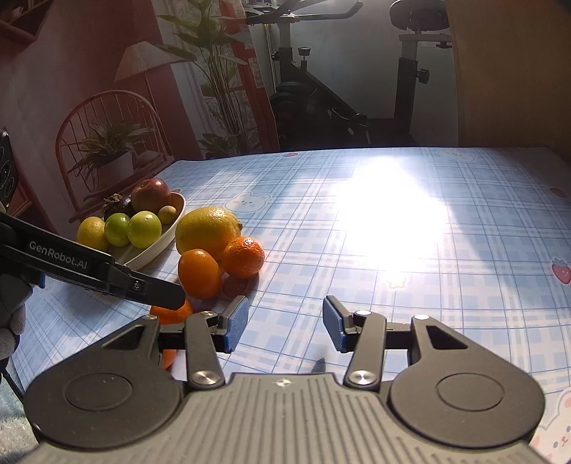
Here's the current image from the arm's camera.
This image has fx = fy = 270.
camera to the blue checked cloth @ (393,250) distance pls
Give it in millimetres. 233 millimetres.
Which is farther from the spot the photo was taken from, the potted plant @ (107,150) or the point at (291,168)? The potted plant @ (107,150).
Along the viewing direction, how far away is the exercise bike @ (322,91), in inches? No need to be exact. 40 inches.
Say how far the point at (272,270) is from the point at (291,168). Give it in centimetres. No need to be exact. 22 centimetres.
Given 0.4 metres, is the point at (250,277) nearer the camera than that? Yes.
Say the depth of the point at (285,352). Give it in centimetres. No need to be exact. 17 centimetres.
